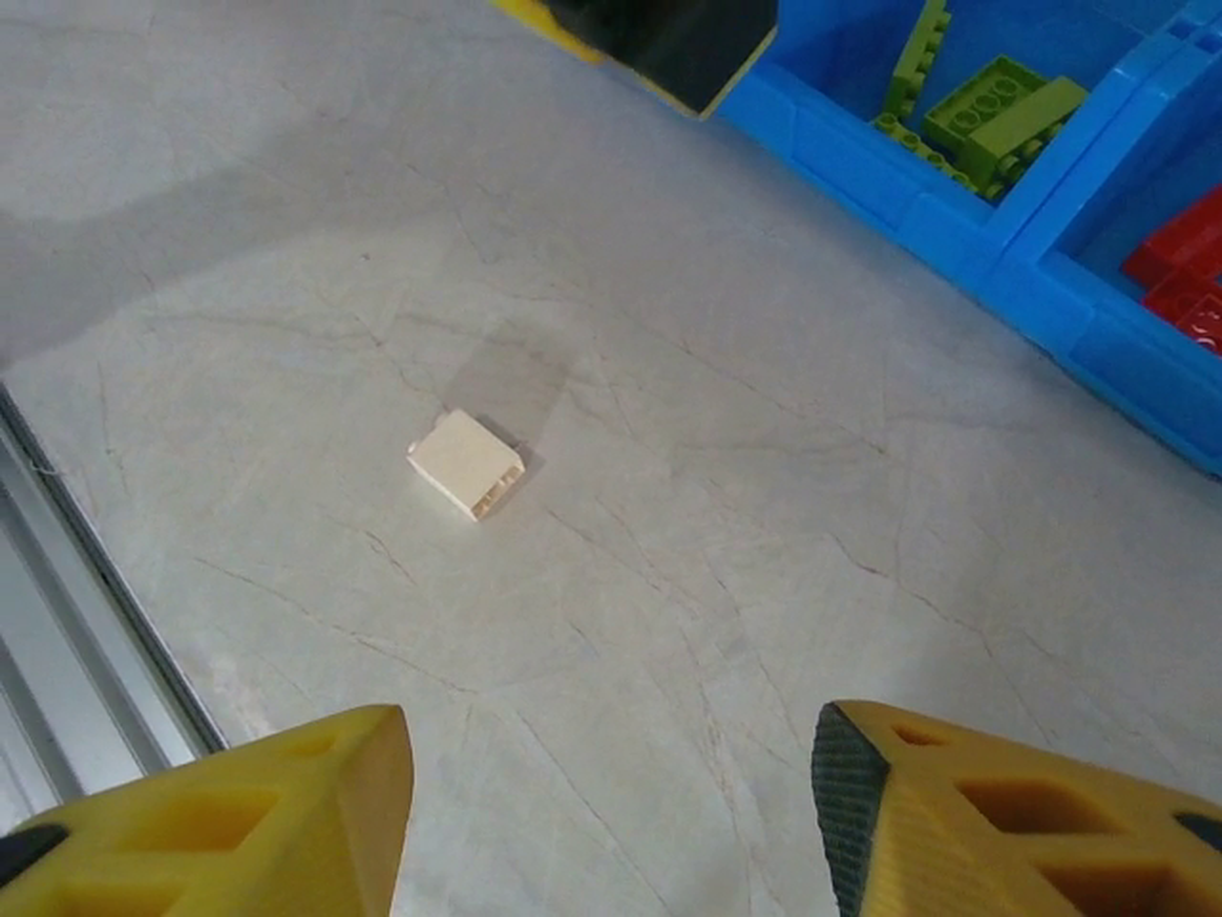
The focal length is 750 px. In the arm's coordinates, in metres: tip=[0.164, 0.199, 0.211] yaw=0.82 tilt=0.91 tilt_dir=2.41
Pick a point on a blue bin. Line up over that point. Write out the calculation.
Blue bin: at (1142, 56)
Where the gripper would land: (627, 797)
Error right in the image ≈ 0.180 m
Error up in the image ≈ 0.225 m
Image right, in the arm's axes = (cos(yaw), sin(yaw)) = (cos(0.82), sin(0.82)) = (0.682, 0.731)
Image up, in the arm's axes = (-sin(yaw), cos(yaw)) = (-0.731, 0.682)
Move = error right × image right + error up × image up = 0.180 × (0.682, 0.731) + 0.225 × (-0.731, 0.682) = (-0.042, 0.285) m
Target = tip + move = (0.164, 0.199) + (-0.042, 0.285) = (0.122, 0.484) m
Length of the move = √((-0.042)² + 0.285²) = 0.288 m
Lined up to begin with (within 0.02 m)? 0.288 ≥ 0.02, so no
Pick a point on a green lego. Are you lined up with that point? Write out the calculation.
Green lego: at (1003, 85)
Where the gripper would land: (627, 797)
Error right in the image ≈ 0.202 m
Error up in the image ≈ 0.336 m
Image right, in the arm's axes = (cos(yaw), sin(yaw)) = (cos(0.82), sin(0.82)) = (0.682, 0.731)
Image up, in the arm's axes = (-sin(yaw), cos(yaw)) = (-0.731, 0.682)
Move = error right × image right + error up × image up = 0.202 × (0.682, 0.731) + 0.336 × (-0.731, 0.682) = (-0.108, 0.377) m
Target = tip + move = (0.164, 0.199) + (-0.108, 0.377) = (0.056, 0.576) m
Length of the move = √((-0.108)² + 0.377²) = 0.392 m
Lined up (within 0.02 m)? 0.392 ≥ 0.02, so no
